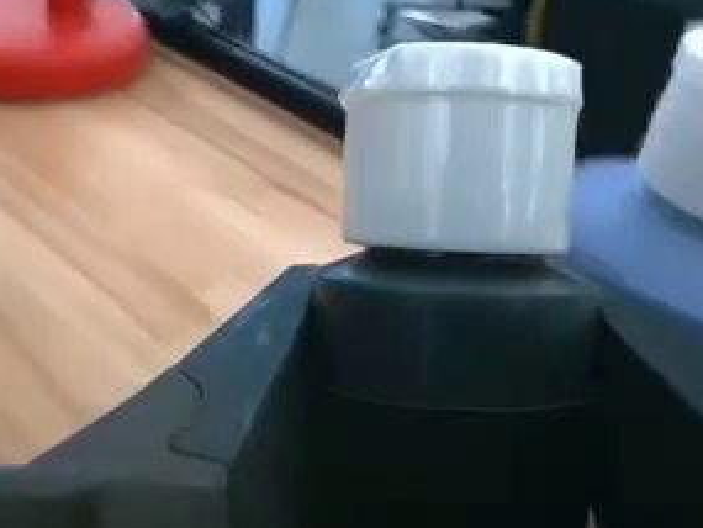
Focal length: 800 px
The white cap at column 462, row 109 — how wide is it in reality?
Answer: 0.024 m
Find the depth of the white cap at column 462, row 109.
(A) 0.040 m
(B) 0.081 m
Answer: (B)
